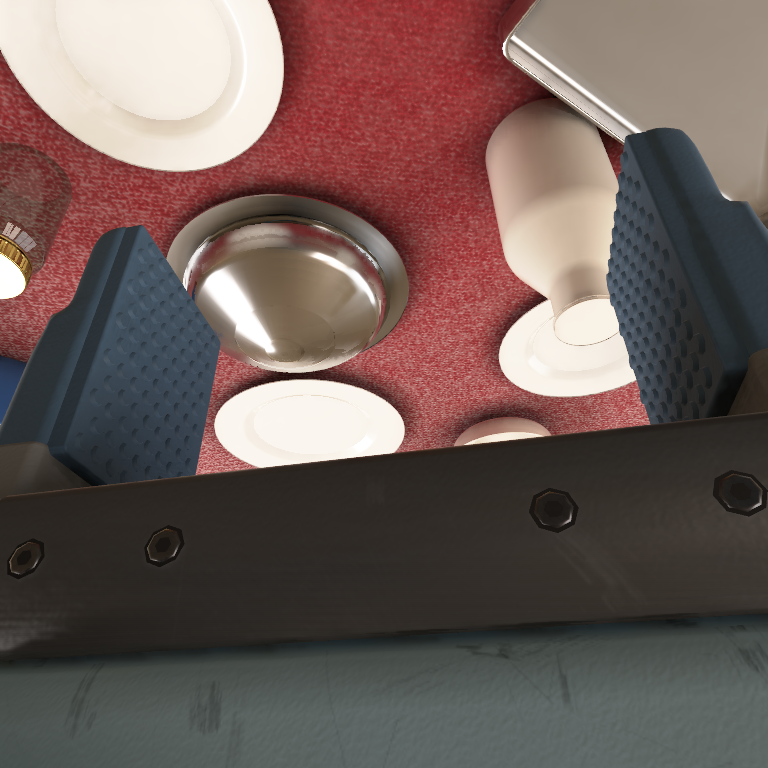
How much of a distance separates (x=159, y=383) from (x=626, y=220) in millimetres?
93

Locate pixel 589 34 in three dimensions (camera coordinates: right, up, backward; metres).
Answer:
(0.166, 0.282, -0.491)

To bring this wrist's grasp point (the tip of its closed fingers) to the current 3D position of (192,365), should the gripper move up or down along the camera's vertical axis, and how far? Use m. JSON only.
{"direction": "down", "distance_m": 0.023}

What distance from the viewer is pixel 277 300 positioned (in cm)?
62.6

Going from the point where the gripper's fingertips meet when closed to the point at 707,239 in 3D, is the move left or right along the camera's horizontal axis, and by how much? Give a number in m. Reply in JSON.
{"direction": "right", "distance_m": 0.045}

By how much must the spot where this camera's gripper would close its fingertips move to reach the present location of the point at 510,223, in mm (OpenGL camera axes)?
(102, 103, -365)

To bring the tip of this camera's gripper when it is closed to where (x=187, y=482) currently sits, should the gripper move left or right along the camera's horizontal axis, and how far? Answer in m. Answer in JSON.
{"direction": "left", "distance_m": 0.025}

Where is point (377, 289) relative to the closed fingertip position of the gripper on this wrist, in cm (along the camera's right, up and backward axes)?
(-0.8, 7.6, -53.8)

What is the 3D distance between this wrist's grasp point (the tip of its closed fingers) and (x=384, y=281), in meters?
0.55

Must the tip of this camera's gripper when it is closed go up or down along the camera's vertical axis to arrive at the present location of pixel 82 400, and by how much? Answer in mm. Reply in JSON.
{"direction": "down", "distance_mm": 30}

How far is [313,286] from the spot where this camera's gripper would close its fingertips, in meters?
0.51

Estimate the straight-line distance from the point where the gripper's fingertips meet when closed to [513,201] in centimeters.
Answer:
40.2

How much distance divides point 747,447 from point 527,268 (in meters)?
0.45

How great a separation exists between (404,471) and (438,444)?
989mm

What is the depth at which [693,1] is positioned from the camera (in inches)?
18.63

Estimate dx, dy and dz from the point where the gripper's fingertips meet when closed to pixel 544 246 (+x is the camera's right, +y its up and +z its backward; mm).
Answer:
(123, 79, -341)

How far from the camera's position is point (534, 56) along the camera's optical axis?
0.50 metres

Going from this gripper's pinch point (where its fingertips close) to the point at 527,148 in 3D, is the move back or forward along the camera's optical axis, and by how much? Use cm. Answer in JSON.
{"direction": "forward", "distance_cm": 38.0}

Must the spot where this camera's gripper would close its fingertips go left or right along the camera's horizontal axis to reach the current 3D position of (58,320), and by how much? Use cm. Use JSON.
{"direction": "left", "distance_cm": 5.8}

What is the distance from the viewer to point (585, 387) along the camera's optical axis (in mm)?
888
